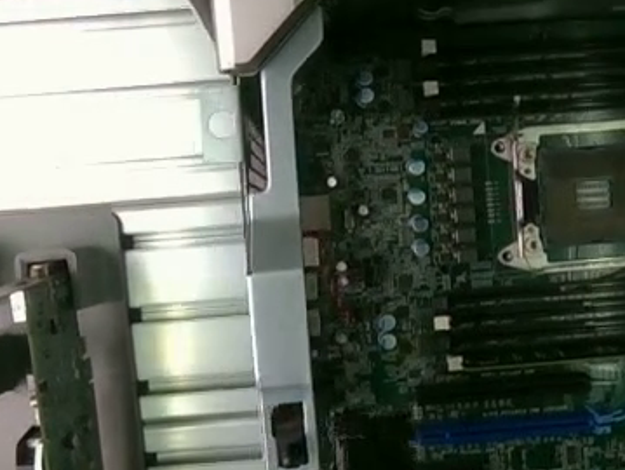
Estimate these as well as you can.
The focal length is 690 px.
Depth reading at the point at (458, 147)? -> The camera is 34.6 centimeters from the point at (458, 147).
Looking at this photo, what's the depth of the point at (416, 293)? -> Somewhere near 35.3 centimeters.
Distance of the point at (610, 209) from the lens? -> I'd estimate 35.0 centimeters.
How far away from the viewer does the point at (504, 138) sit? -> Looks like 35.0 centimeters.
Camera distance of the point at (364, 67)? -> Somewhere near 35.2 centimeters.
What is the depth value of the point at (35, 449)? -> It's 29.7 centimeters away.
